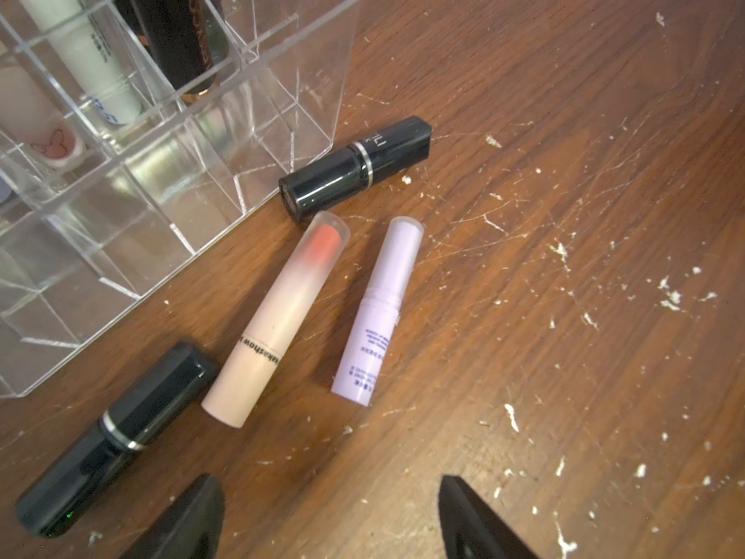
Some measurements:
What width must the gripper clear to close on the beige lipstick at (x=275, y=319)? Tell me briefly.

To grasp the beige lipstick at (x=275, y=319), the gripper must open about 19 millimetres.

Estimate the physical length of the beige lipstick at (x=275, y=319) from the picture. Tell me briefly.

Along its longest axis, the beige lipstick at (x=275, y=319) measures 94 millimetres.

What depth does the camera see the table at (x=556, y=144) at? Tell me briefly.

In camera coordinates, the table at (x=556, y=144) has a depth of 190 millimetres.

